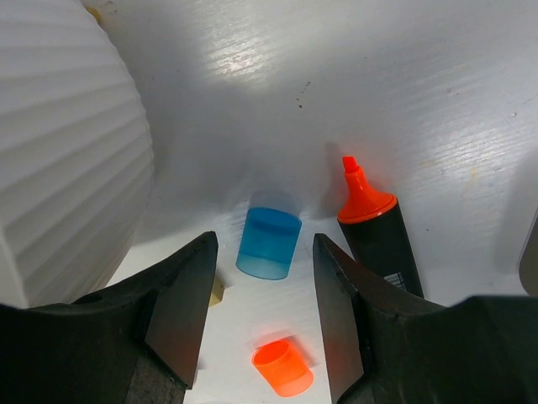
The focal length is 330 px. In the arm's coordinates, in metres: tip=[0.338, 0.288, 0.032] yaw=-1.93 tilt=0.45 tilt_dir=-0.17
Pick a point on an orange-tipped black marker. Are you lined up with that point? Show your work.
Orange-tipped black marker: pixel (371, 219)
Going straight down, the gripper lands at: (265, 235)
Error right in the image ≈ 0.046 m
Error up in the image ≈ 0.013 m
Image right, in the arm's axes = (cos(yaw), sin(yaw)) = (cos(-1.93), sin(-1.93)) = (-0.352, -0.936)
Image up, in the arm's axes = (-sin(yaw), cos(yaw)) = (0.936, -0.352)
Move = error right × image right + error up × image up = 0.046 × (-0.352, -0.936) + 0.013 × (0.936, -0.352) = (-0.004, -0.048) m
Goal = tip + move = (0.338, 0.288) + (-0.004, -0.048) = (0.334, 0.240) m
Distance to move = √((-0.004)² + (-0.048)²) = 0.048 m
Lined up (within 0.02 m)? 0.048 ≥ 0.02, so no
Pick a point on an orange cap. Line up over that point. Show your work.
Orange cap: pixel (279, 362)
Going straight down, the gripper lands at: (265, 235)
Error right in the image ≈ 0.007 m
Error up in the image ≈ -0.086 m
Image right, in the arm's axes = (cos(yaw), sin(yaw)) = (cos(-1.93), sin(-1.93)) = (-0.352, -0.936)
Image up, in the arm's axes = (-sin(yaw), cos(yaw)) = (0.936, -0.352)
Move = error right × image right + error up × image up = 0.007 × (-0.352, -0.936) + (-0.086) × (0.936, -0.352) = (-0.083, 0.024) m
Goal = tip + move = (0.338, 0.288) + (-0.083, 0.024) = (0.255, 0.312) m
Distance to move = √((-0.083)² + 0.024²) = 0.086 m
Lined up before the move (within 0.02 m)? 0.086 ≥ 0.02, so no
